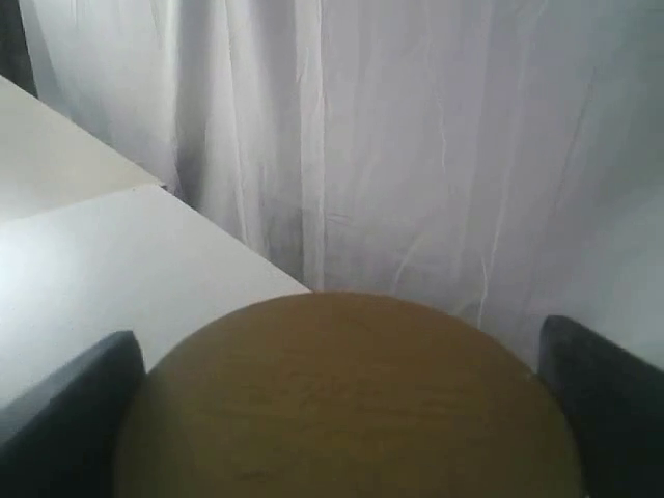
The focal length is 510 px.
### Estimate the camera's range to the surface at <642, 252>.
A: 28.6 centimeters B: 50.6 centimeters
B

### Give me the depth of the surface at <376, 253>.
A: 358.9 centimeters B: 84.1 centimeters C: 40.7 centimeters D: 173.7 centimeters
B

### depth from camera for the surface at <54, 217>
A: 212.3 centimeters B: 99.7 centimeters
B

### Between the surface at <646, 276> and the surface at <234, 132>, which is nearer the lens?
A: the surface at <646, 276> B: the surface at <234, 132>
A

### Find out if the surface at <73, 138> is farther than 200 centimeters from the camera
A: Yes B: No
B

